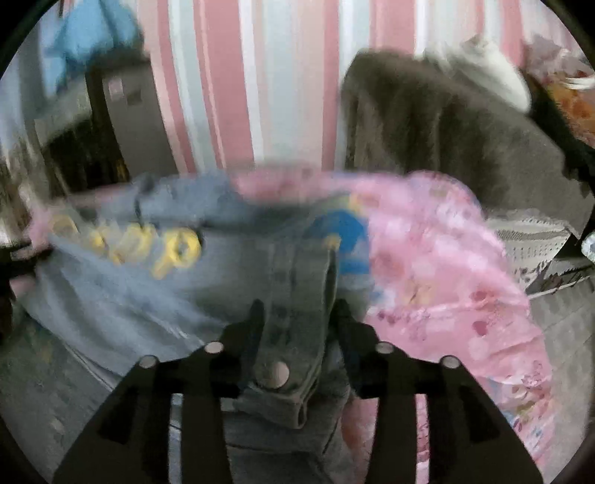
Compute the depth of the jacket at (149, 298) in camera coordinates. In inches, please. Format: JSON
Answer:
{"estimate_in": 5.9}
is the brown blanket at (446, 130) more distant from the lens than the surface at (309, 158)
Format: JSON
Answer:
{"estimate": false}
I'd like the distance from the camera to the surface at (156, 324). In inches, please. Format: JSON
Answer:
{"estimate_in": 5.5}
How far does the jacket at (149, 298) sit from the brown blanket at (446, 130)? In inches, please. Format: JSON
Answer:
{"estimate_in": 15.4}
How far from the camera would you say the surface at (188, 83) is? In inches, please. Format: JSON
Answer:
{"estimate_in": 21.8}
